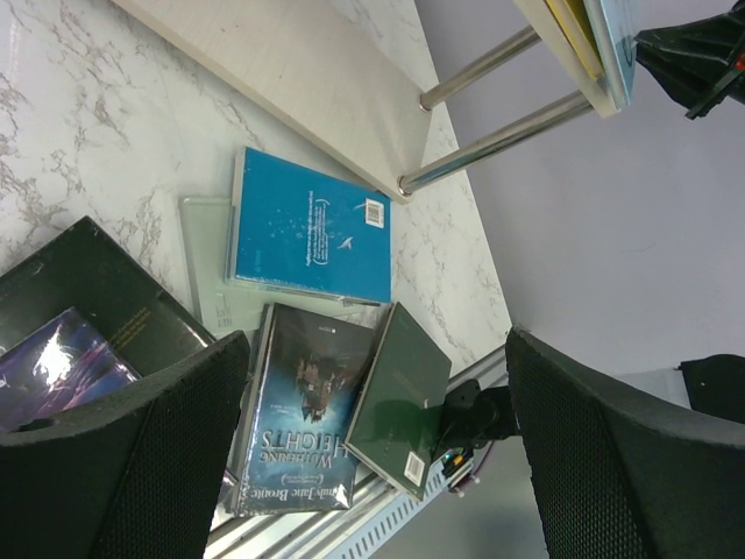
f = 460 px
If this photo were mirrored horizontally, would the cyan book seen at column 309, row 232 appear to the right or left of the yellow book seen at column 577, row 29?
Right.
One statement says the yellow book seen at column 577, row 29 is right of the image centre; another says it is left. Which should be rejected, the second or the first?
The second.
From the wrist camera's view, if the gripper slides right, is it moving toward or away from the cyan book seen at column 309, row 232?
Away from.
